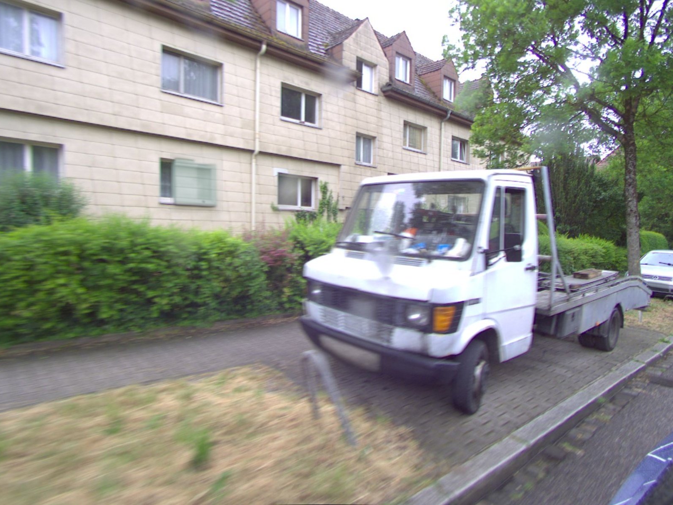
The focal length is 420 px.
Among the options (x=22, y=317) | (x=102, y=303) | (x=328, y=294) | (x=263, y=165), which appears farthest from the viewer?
(x=263, y=165)

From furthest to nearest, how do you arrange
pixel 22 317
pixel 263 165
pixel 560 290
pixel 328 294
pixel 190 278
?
pixel 263 165 → pixel 190 278 → pixel 560 290 → pixel 22 317 → pixel 328 294

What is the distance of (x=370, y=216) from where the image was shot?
505 centimetres

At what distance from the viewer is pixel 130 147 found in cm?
976

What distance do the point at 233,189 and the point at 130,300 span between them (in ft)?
22.5

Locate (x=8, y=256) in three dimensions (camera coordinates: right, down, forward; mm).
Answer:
(-3412, 43, 4258)

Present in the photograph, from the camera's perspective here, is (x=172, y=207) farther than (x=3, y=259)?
Yes

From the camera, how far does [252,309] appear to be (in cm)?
656

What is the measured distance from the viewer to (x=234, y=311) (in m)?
6.28

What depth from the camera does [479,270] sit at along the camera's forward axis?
3483 millimetres

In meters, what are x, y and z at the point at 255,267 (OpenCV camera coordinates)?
(-1.18, 0.21, 6.07)

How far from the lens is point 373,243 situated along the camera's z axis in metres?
4.09

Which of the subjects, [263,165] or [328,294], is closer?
[328,294]

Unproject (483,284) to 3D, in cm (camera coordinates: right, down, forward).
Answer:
(122, 25, 351)

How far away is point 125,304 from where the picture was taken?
515cm

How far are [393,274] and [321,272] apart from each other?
36.4 inches

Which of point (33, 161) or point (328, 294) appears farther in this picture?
point (33, 161)

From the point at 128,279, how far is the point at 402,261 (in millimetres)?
3343

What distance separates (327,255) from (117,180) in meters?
7.40

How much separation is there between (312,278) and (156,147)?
7719 millimetres

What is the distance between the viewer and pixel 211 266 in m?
5.71

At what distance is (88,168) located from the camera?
9166mm

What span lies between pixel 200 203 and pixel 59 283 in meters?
6.64
